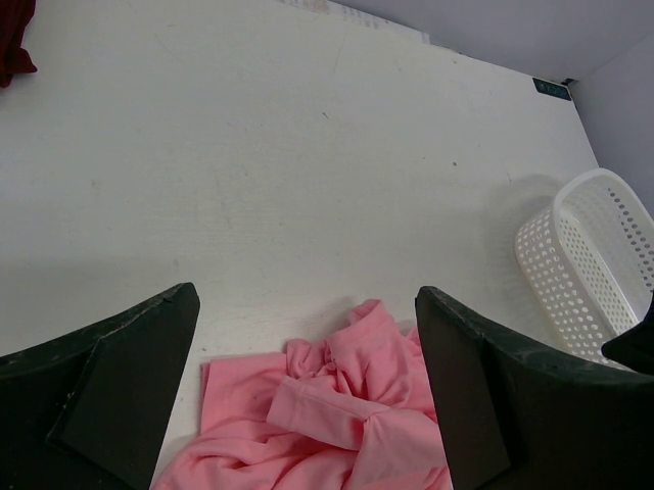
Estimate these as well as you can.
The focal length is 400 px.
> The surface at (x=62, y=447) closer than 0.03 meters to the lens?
no
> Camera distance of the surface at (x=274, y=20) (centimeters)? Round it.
about 51 centimeters
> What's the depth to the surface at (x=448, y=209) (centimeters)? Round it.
about 53 centimeters
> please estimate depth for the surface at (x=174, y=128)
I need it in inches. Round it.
about 16 inches
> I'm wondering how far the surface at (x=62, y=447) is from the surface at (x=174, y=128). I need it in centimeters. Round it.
about 38 centimeters
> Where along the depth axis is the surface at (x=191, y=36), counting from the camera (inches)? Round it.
about 18 inches
